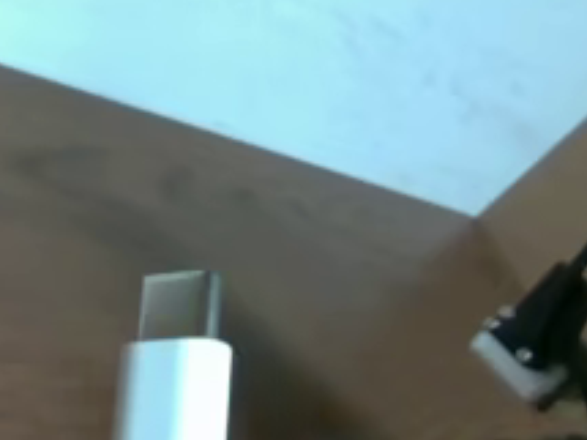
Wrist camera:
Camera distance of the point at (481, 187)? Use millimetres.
Roughly 1086 mm from the viewpoint.
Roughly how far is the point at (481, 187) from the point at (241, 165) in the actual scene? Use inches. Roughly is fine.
They're about 16 in apart.
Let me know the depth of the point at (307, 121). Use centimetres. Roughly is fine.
Maybe 84 cm.
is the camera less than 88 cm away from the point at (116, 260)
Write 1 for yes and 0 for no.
1
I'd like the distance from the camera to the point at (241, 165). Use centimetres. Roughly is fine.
78 cm.
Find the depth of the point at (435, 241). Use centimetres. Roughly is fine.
I'd estimate 98 cm.
